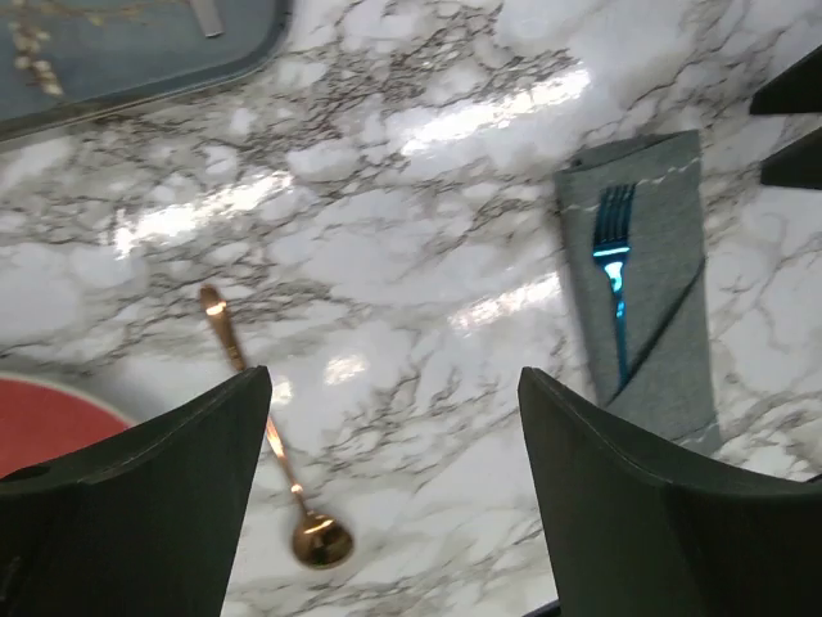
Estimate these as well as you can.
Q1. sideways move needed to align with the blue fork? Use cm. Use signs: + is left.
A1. -13.1

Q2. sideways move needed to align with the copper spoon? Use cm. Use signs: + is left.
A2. 5.5

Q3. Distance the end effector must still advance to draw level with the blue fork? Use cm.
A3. 15.2

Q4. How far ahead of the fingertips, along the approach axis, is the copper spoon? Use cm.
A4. 1.7

